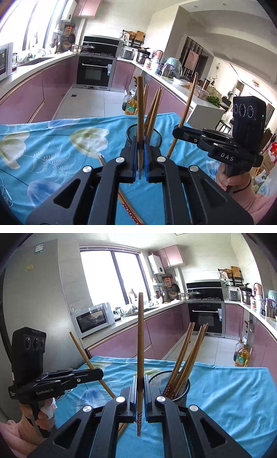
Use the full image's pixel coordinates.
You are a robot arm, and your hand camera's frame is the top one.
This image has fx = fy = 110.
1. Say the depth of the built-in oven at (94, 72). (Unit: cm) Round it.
204
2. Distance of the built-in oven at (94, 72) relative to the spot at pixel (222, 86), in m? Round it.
4.94
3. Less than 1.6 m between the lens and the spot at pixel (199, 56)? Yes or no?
no
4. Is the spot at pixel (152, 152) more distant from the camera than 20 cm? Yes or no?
no
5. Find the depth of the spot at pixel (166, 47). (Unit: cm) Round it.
155
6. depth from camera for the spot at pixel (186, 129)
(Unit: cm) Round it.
15
